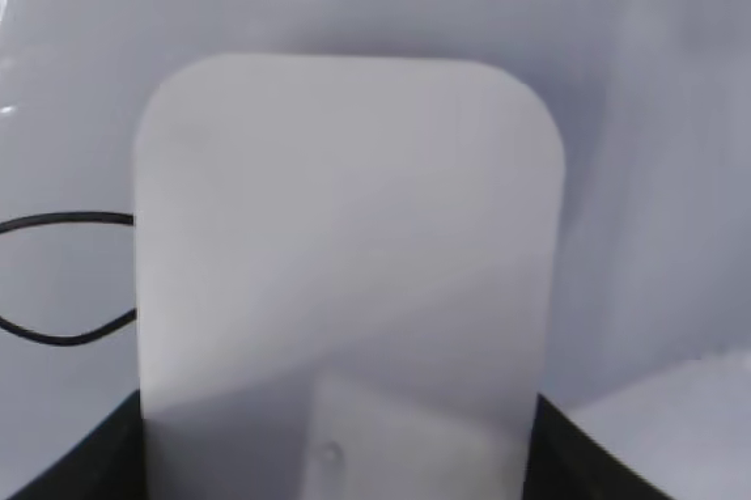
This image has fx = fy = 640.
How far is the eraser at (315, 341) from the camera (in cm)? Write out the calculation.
Actual size ≈ 6.1 cm
Endpoints: (138, 341), (543, 341)
Size in pixels = 543 - 138 = 405 px
Depth = focal length · actual size / size in pixels = 640 · 6.1 / 405 = 9.6 cm
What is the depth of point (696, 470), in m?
0.17
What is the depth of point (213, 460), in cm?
10.2
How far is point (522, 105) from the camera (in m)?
0.09
